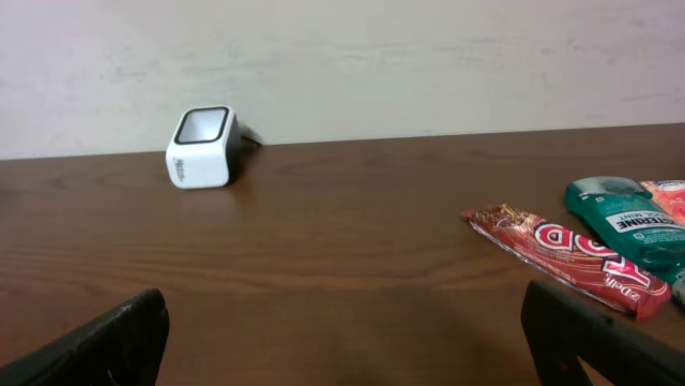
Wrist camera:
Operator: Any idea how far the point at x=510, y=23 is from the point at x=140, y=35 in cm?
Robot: 56.5cm
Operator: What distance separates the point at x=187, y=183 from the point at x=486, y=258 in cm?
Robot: 40.2cm
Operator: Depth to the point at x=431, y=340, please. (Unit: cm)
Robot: 26.9cm
